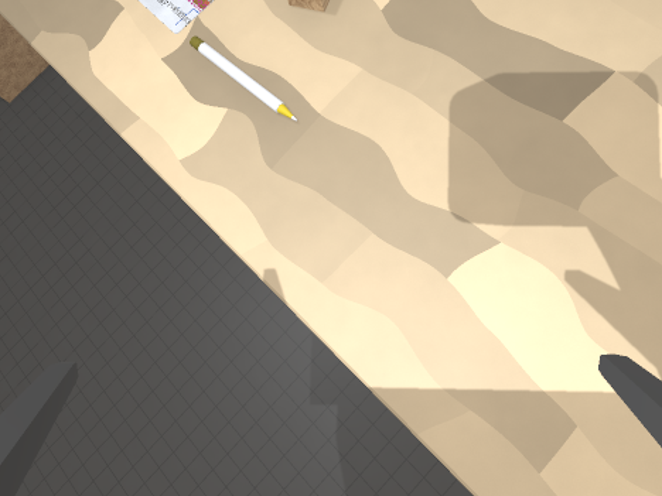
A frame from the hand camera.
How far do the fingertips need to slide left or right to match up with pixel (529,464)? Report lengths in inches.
Right: 5.2 inches.
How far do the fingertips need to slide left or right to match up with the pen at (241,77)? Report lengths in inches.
Left: 1.9 inches.
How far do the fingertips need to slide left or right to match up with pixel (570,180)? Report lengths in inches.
Right: 7.2 inches.
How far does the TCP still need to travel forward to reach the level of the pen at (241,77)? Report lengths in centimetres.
36.6 centimetres.
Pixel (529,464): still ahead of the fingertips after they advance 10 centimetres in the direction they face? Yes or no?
Yes.
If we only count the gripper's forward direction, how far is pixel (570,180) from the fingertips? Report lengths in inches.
10.2 inches.
